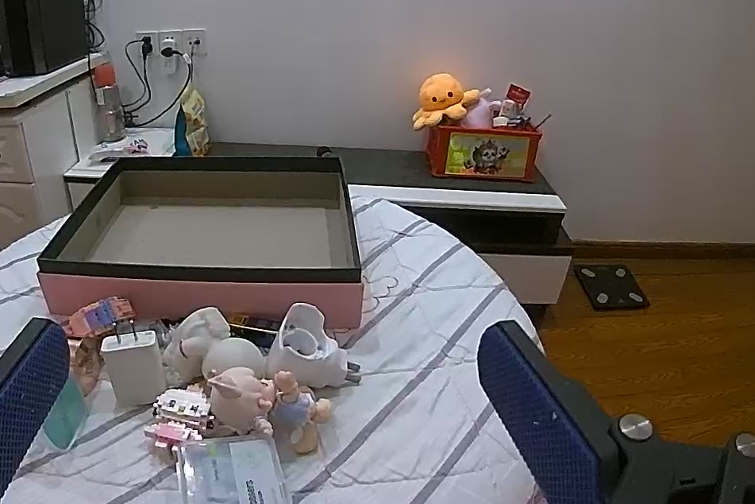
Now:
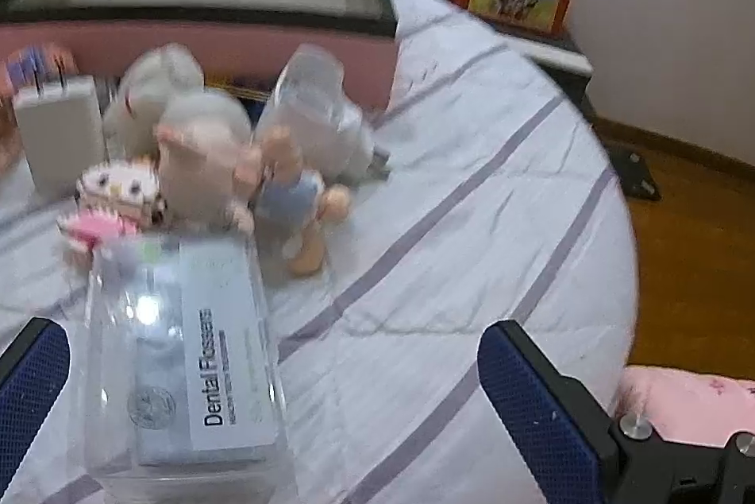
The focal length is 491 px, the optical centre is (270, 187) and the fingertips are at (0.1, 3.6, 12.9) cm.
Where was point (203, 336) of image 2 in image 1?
[249, 495]
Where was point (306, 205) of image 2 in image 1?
[303, 414]
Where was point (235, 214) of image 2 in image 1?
[261, 424]
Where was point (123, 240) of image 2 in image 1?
[190, 441]
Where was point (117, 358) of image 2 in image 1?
out of view
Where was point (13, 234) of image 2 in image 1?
[110, 436]
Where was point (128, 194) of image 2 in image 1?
[190, 411]
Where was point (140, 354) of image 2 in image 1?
out of view
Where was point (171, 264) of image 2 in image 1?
[225, 455]
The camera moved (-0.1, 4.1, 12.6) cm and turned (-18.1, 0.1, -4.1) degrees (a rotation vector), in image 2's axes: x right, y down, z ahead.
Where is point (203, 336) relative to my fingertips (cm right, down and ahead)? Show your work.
In image 1: (249, 495)
Lens distortion: too large to triangulate
Depth ≈ 14.4 cm
Right of the camera ≈ -2.0 cm
Down from the camera ≈ 4.6 cm
Offset = (right, down, depth) - fingertips = (-2.0, 4.6, 14.4) - (0.1, 3.6, 12.9) = (-2.1, 1.0, 1.5) cm
Between the fingers? maybe
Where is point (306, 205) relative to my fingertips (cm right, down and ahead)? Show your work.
In image 1: (303, 414)
Lens distortion: too large to triangulate
Depth ≈ 19.7 cm
Right of the camera = (x - centre x) · depth / focal length = (306 - 270) · 19.7 / 491 = 1.4 cm
Down from the camera = (y - centre y) · depth / focal length = (205 - 187) · 19.7 / 491 = 0.7 cm
Offset = (right, down, depth) - fingertips = (1.4, 0.7, 19.7) - (0.1, 3.6, 12.9) = (1.3, -2.9, 6.8) cm
Between the fingers? no
